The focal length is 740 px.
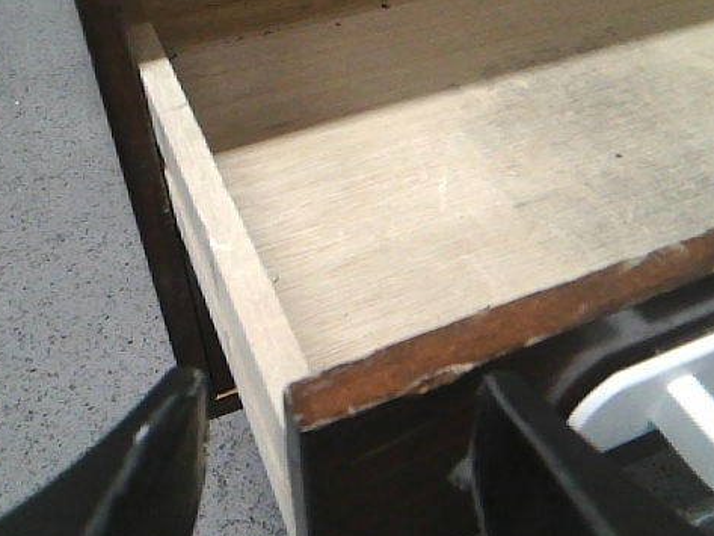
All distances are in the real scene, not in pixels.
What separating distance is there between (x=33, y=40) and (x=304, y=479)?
56.6cm

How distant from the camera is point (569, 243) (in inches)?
9.57

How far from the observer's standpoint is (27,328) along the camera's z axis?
1.241 ft

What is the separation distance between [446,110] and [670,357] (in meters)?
0.158

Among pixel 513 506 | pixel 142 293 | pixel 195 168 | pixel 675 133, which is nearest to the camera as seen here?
pixel 513 506

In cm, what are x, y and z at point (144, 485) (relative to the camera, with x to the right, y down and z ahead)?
(-2.3, 2.4, 8.3)

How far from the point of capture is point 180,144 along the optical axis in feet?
0.614

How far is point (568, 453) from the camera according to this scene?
0.295 feet

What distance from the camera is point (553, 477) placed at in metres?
0.085

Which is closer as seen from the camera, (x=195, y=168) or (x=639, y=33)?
(x=195, y=168)

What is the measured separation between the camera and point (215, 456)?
0.329m

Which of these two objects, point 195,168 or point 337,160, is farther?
point 337,160

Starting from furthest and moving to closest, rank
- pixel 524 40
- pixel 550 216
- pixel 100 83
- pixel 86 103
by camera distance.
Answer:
pixel 86 103 > pixel 524 40 > pixel 550 216 > pixel 100 83

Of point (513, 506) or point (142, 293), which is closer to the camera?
point (513, 506)

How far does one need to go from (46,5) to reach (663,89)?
21.01 inches

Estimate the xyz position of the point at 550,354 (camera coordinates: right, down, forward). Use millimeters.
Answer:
(33, 15, 131)

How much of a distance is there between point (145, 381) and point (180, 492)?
0.269 meters

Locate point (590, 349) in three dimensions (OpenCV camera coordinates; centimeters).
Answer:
(4.2, 1.4, 13.6)

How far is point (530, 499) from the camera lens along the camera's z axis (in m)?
0.091

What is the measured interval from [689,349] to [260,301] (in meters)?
0.083

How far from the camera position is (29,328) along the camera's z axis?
378 millimetres

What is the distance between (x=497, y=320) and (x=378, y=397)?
25 mm

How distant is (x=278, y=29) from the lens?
0.308 metres
